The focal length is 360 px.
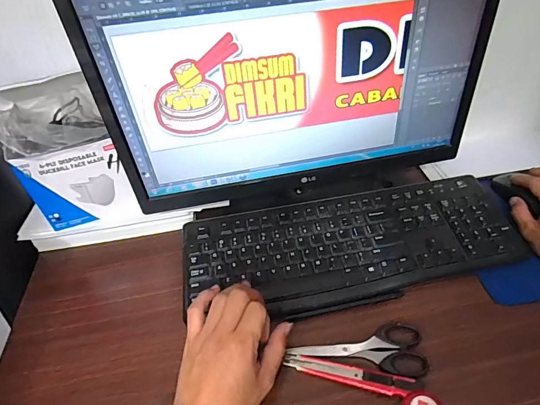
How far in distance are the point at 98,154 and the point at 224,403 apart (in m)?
0.31

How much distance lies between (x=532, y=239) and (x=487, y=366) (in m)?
0.19

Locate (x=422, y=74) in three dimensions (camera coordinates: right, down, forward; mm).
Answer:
(181, -152, 413)

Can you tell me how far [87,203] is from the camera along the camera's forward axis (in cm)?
48.9

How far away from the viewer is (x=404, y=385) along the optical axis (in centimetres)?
36.1

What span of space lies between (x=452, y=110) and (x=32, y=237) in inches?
23.06

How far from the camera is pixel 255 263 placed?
464 millimetres

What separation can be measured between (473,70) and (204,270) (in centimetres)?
41.2

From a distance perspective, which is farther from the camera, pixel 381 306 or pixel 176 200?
pixel 176 200

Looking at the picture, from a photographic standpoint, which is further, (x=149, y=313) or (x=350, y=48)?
(x=149, y=313)

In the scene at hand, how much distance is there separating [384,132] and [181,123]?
25.2 centimetres

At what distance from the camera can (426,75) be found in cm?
41.4

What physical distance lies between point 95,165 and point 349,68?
0.33 metres

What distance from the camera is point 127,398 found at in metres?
0.39

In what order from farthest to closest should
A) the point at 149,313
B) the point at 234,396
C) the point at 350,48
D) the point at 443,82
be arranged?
1. the point at 149,313
2. the point at 443,82
3. the point at 350,48
4. the point at 234,396

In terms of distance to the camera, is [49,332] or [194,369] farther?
[49,332]

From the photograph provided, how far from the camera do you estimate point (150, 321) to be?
457 millimetres

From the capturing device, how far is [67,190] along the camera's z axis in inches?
18.30

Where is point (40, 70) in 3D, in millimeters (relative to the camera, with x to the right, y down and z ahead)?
(-277, -160, 442)

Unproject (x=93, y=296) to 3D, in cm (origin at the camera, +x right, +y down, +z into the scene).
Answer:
(-22.8, 12.0, 48.0)

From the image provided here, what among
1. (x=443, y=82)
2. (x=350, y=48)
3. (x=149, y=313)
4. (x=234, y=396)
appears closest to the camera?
(x=234, y=396)

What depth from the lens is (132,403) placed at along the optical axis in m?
0.39

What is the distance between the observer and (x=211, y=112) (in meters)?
0.40
